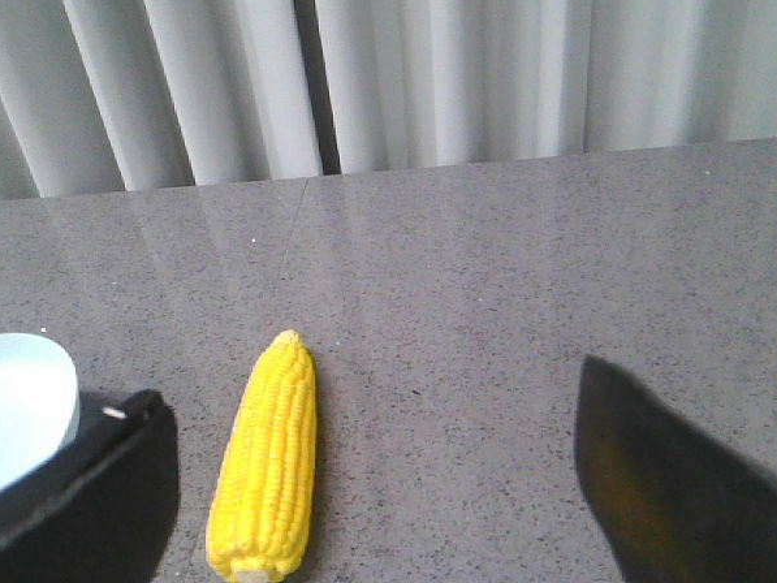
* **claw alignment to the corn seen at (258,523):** 5.7 centimetres left and 16.0 centimetres down
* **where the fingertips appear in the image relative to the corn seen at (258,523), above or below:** above
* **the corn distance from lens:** 31.3 centimetres
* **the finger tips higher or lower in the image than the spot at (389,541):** higher
